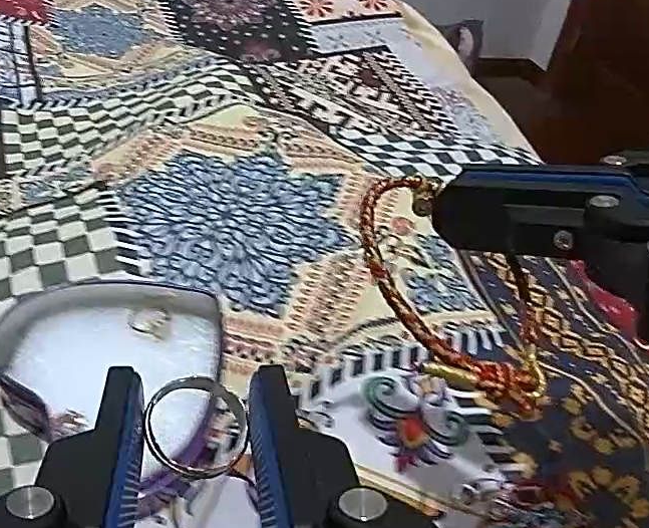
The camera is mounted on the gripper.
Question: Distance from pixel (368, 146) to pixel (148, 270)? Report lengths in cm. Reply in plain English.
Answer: Close to 20.9 cm.

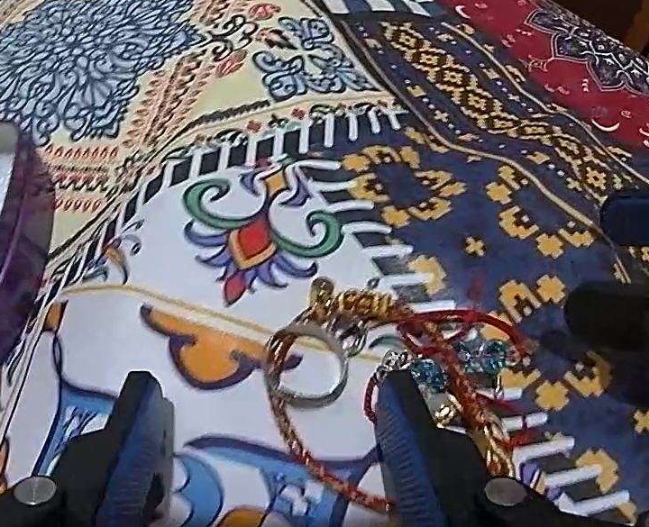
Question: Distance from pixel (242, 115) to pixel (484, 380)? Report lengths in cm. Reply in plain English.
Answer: Close to 12.0 cm.

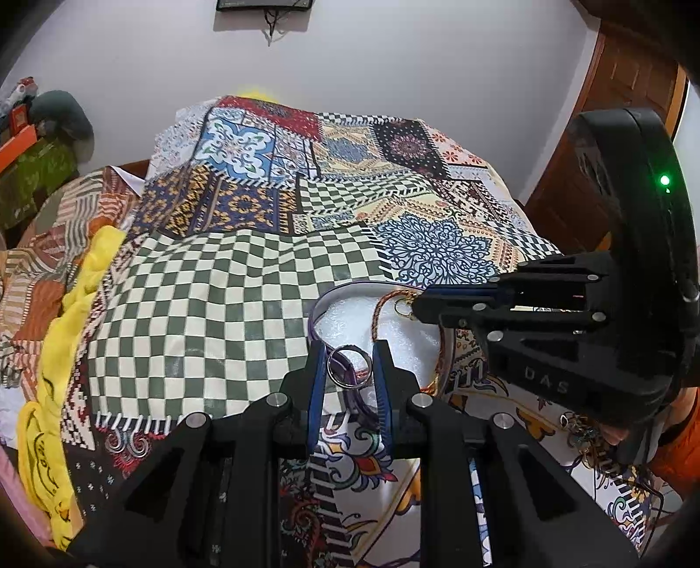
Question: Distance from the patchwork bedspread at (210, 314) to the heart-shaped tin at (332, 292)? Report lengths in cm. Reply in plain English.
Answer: Close to 9.2 cm.

